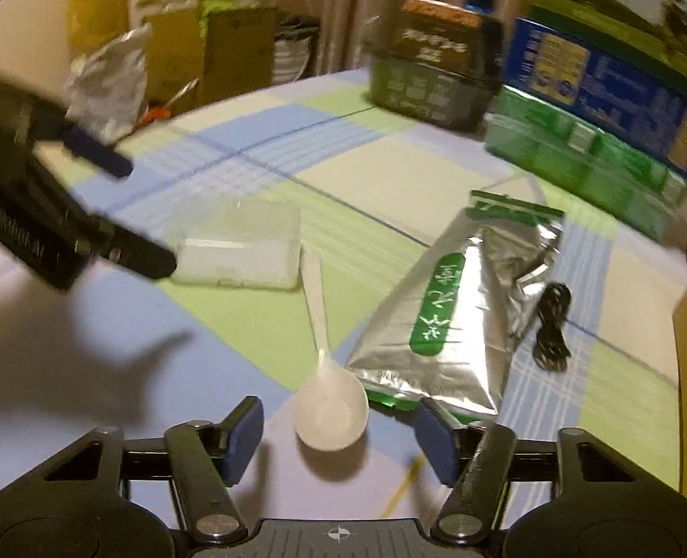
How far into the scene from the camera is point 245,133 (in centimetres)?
43.1

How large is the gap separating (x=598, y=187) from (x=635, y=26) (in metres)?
0.207

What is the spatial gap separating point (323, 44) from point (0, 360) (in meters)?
1.627

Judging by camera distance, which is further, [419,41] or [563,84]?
[419,41]

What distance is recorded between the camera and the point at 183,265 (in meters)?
0.252

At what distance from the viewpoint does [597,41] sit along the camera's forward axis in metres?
0.346

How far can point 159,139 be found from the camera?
0.401 meters

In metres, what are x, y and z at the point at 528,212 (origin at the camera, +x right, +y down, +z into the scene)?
(0.129, -0.048, 0.268)

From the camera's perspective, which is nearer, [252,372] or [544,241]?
[252,372]

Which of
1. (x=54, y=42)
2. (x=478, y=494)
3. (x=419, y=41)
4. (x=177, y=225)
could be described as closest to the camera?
(x=478, y=494)

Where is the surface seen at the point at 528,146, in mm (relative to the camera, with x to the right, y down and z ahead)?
(226, -165, 455)

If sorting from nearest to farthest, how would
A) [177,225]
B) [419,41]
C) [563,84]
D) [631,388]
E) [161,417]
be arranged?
1. [161,417]
2. [631,388]
3. [177,225]
4. [563,84]
5. [419,41]

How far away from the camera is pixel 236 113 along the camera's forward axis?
477 mm

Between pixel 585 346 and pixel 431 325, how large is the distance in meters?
0.138

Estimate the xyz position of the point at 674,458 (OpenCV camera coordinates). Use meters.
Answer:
(0.218, 0.112, 0.187)

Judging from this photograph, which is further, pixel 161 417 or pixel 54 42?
pixel 54 42

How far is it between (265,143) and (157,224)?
17.4cm

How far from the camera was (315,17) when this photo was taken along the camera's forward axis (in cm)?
139.4

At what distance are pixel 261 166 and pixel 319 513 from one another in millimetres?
308

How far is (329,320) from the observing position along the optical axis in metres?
0.239

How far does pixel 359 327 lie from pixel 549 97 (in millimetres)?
385

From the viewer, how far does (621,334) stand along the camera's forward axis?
0.270 metres

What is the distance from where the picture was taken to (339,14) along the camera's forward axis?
137.3 centimetres
